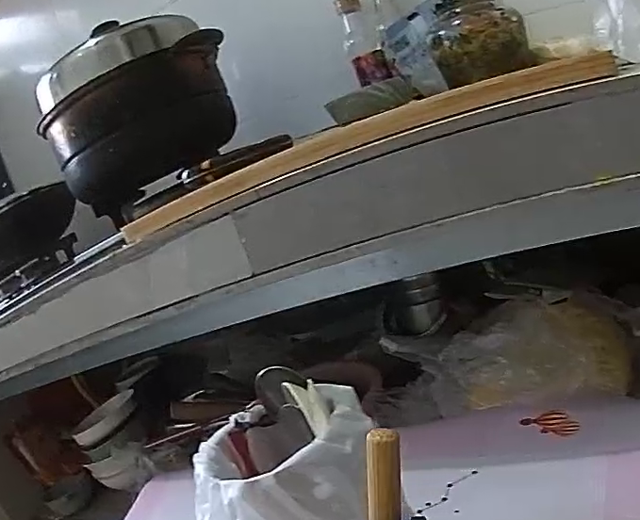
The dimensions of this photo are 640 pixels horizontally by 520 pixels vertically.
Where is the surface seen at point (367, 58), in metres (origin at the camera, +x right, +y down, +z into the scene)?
(0.068, -0.329, 0.898)

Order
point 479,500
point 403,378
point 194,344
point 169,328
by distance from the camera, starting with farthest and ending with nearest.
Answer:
point 194,344 > point 403,378 > point 169,328 > point 479,500

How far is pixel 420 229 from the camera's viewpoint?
40.7cm

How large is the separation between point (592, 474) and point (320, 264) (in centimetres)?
27.8

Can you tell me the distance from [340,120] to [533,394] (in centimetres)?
42.8

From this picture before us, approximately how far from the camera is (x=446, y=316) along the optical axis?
88.4 cm

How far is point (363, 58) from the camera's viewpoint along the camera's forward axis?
2.957ft

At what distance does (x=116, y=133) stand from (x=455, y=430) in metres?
0.553

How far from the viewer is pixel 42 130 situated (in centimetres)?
75.9

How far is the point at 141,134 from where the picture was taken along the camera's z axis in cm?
72.2

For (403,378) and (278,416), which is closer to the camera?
(278,416)

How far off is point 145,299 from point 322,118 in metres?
0.571

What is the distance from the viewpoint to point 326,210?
0.433 meters

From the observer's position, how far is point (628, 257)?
782 mm

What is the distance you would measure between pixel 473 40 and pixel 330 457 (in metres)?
0.543

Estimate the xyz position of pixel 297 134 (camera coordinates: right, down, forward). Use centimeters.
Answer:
(-4.3, -22.9, 103.4)

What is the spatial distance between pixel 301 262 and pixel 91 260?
30.7 centimetres

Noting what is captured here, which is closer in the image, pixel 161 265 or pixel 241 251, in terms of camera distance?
pixel 241 251

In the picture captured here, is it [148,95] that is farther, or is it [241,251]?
[148,95]

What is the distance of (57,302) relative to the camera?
1.971 feet

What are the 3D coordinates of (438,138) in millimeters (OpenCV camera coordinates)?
(78, -84, 383)

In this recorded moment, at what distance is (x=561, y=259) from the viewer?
74.9cm

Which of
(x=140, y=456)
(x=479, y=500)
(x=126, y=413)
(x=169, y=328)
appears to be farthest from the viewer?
(x=126, y=413)
